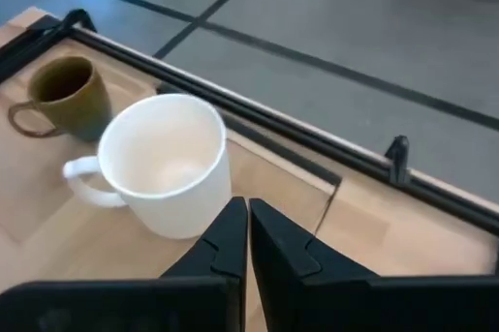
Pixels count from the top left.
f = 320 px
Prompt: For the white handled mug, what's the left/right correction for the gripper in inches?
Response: left 2.5

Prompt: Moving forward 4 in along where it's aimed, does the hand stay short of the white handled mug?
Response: yep

